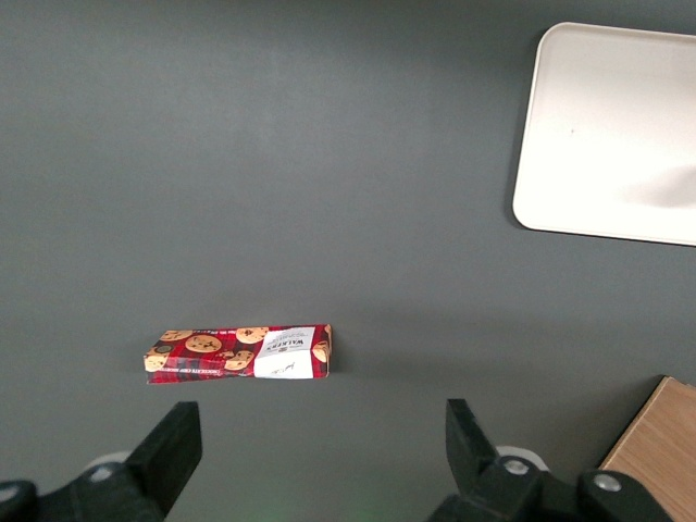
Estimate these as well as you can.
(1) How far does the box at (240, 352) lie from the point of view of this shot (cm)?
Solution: 54.9cm
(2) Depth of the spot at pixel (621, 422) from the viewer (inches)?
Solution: 25.3in
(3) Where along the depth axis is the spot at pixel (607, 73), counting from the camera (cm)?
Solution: 56.1cm
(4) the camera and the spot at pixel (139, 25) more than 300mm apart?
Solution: Yes
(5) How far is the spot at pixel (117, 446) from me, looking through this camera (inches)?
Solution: 25.5in
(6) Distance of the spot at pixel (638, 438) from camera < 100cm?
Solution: Yes
